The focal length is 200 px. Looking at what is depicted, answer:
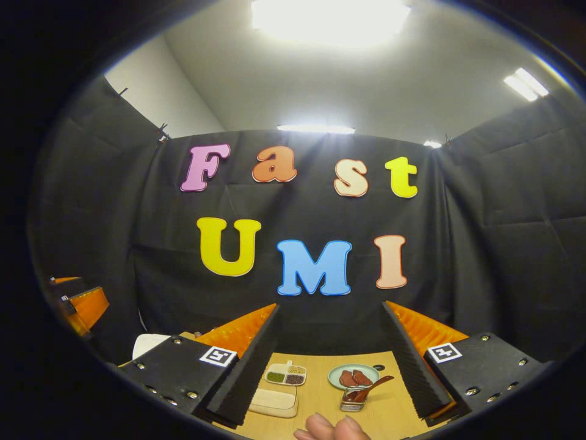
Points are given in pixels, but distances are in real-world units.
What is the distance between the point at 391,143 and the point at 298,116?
1850 millimetres

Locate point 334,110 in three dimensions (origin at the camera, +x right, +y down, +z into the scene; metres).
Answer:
(0.478, -1.638, 2.165)

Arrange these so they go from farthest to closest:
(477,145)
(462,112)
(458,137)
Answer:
(462,112) > (458,137) > (477,145)

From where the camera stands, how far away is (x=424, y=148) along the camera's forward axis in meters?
0.984

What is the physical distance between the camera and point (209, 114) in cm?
227.3

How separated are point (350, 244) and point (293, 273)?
0.308 m

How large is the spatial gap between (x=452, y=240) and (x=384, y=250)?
398 mm

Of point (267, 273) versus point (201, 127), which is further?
point (201, 127)

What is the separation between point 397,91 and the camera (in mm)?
1528

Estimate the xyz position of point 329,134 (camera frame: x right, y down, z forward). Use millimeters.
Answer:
(199, -580, 1045)

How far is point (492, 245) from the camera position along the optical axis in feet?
1.656

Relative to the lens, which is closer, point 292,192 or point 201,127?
point 292,192

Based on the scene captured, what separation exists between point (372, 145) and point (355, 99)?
1465 mm

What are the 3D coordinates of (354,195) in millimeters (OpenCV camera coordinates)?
(305, -143, 938)

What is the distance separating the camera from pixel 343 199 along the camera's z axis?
94.0 centimetres

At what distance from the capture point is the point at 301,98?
1.998 meters

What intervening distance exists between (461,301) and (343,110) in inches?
102.08

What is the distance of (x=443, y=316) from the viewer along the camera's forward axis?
667mm

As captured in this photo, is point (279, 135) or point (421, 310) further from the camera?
point (279, 135)

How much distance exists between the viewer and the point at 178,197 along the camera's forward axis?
0.952 m

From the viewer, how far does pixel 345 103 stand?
197.6cm

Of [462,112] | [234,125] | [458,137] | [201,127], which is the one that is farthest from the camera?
[234,125]

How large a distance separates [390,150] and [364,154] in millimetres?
191
